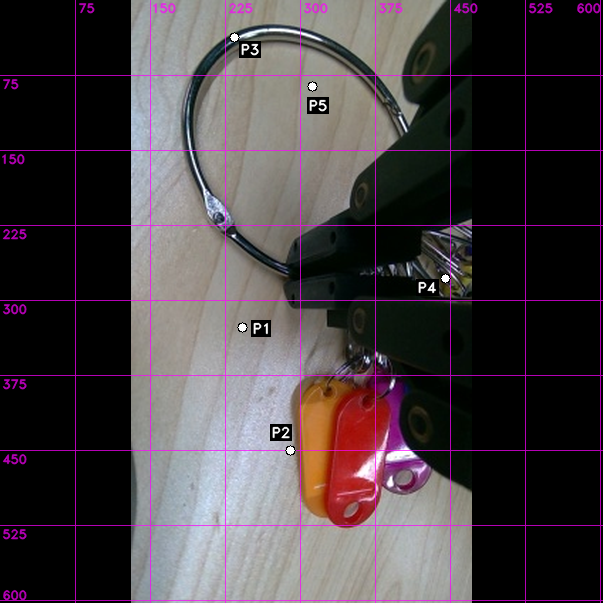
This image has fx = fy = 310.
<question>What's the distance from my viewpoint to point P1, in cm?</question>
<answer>10.0 cm.</answer>
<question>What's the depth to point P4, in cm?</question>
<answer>11.4 cm.</answer>
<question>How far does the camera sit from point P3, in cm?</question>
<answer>10.1 cm.</answer>
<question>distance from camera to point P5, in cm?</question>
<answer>11.1 cm.</answer>
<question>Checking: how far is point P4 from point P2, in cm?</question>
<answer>8.3 cm.</answer>
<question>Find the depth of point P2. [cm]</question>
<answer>10.5 cm.</answer>
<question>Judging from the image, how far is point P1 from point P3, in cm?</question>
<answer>9.5 cm.</answer>
